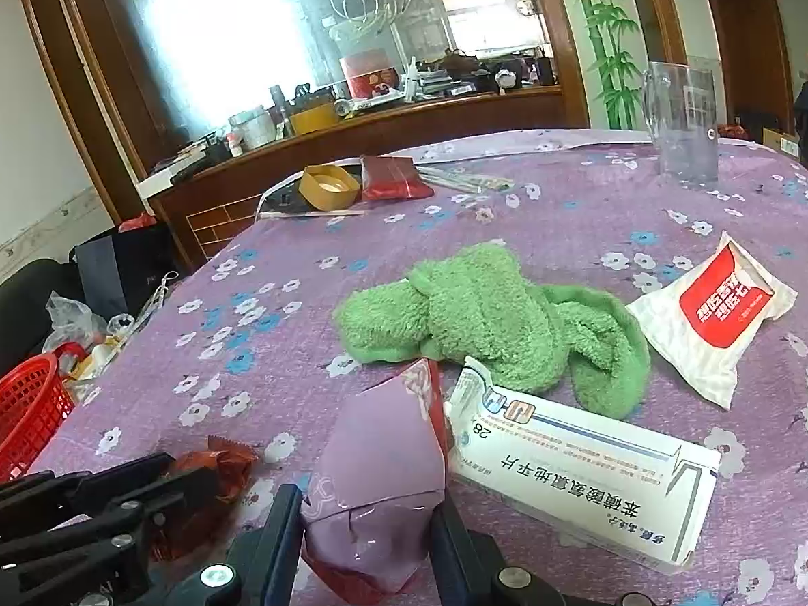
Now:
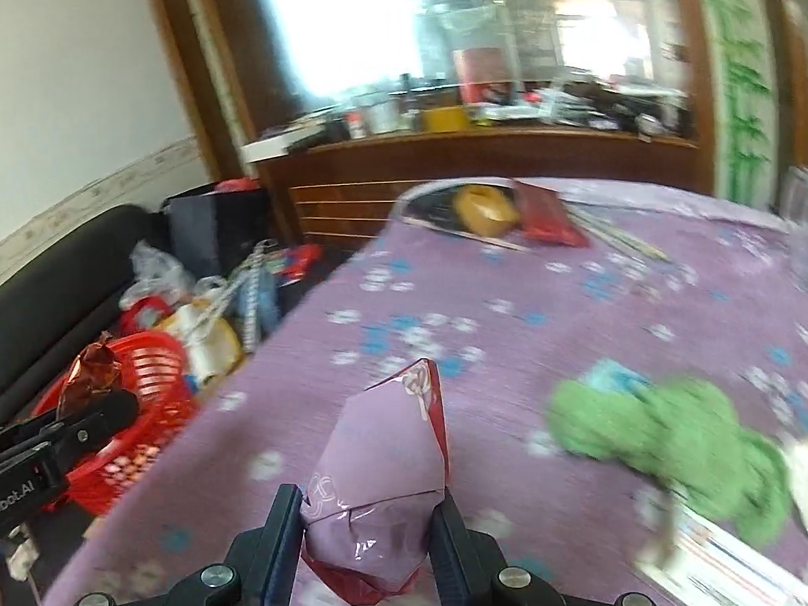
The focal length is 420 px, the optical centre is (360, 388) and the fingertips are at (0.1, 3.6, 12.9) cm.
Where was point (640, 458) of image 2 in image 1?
[428, 346]
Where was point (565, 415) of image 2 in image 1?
[346, 324]
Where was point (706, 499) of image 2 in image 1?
[512, 368]
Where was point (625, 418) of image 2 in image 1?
[392, 305]
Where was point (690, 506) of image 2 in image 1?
[493, 380]
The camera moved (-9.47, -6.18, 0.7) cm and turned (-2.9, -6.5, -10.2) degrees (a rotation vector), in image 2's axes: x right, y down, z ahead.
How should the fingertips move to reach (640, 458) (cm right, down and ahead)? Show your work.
Same point in image 1: (428, 346)
Lens distortion: too large to triangulate
Depth ≈ 19.3 cm
Right of the camera ≈ 15.6 cm
Down from the camera ≈ 3.9 cm
Offset = (right, down, depth) - fingertips = (15.6, 3.9, 19.3) - (0.1, 3.6, 12.9) = (15.5, 0.3, 6.4) cm
Would closing now pinch that exact spot? no
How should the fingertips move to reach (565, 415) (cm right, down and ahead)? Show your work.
Same point in image 1: (346, 324)
Lens distortion: too large to triangulate
Depth ≈ 22.4 cm
Right of the camera ≈ 12.0 cm
Down from the camera ≈ 1.6 cm
Offset = (right, down, depth) - fingertips = (12.0, 1.6, 22.4) - (0.1, 3.6, 12.9) = (11.9, -2.0, 9.5) cm
Would closing now pinch that exact spot? no
